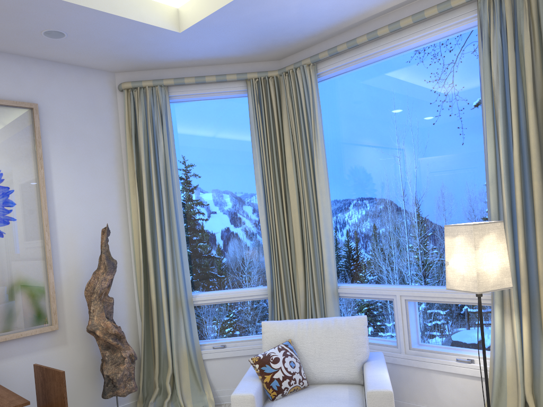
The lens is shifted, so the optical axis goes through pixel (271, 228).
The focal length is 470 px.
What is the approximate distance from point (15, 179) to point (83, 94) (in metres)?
0.78

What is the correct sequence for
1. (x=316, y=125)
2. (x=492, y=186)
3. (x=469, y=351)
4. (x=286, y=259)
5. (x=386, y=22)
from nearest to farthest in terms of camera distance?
(x=492, y=186)
(x=469, y=351)
(x=386, y=22)
(x=316, y=125)
(x=286, y=259)

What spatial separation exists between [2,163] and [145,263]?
1131 millimetres

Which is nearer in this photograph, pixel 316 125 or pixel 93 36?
pixel 93 36

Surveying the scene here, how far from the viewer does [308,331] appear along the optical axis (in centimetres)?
273

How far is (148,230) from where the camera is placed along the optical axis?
133 inches

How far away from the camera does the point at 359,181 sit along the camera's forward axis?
3167 millimetres

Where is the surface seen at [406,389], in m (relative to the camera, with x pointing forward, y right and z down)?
(2.94, 0.85, 1.01)

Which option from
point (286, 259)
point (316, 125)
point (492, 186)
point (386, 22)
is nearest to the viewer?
point (492, 186)

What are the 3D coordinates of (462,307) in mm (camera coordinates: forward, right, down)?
(2676, 1086, 447)

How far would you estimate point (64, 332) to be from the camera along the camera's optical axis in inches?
121

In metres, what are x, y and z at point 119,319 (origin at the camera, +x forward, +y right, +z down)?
(3.36, -1.09, 0.65)

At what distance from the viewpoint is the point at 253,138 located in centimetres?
344

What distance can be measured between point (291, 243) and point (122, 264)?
1.24 metres

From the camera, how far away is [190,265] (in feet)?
11.6

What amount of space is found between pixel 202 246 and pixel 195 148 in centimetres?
74

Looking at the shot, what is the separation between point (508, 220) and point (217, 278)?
6.70 ft

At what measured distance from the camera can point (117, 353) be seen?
10.1 feet

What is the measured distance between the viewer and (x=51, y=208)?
3.07m

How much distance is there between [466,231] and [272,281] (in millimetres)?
1630

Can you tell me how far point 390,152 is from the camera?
2.99 meters

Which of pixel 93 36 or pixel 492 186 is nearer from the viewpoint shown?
pixel 492 186
